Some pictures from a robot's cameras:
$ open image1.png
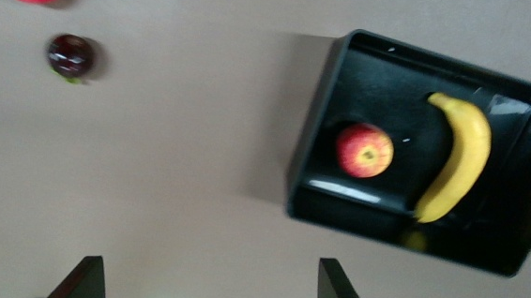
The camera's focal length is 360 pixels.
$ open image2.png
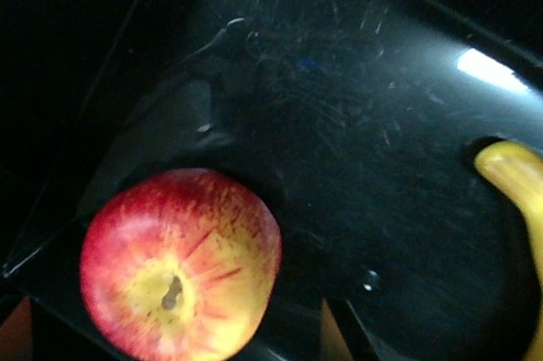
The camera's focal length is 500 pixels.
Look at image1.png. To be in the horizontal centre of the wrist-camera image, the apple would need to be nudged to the left.
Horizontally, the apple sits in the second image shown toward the left.
